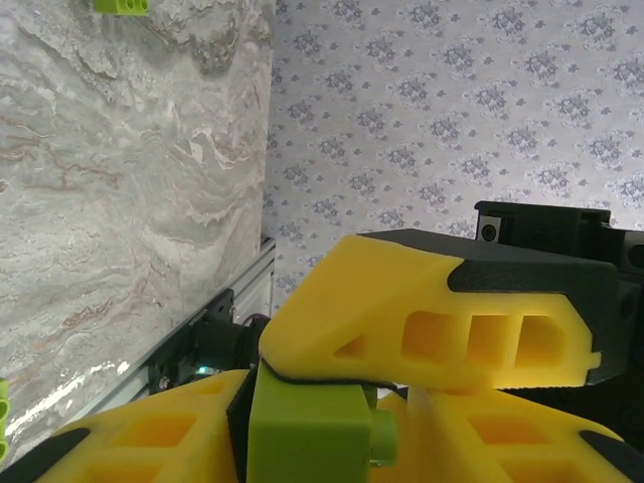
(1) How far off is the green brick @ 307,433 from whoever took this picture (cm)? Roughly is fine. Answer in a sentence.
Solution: In this image, the depth of the green brick @ 307,433 is roughly 6 cm.
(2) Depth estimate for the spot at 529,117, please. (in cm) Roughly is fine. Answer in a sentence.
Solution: Relative to the camera, the spot at 529,117 sits at a depth of 65 cm.
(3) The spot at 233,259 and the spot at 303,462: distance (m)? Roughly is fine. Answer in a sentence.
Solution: The spot at 303,462 lies at a distance from the spot at 233,259 of about 0.57 m.
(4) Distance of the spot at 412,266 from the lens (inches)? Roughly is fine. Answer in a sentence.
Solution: From the lens, the spot at 412,266 is about 3 in away.
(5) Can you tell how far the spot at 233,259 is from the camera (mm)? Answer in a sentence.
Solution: Along the camera's viewing axis, the spot at 233,259 is 612 mm out.
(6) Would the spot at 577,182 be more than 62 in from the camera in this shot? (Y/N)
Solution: N
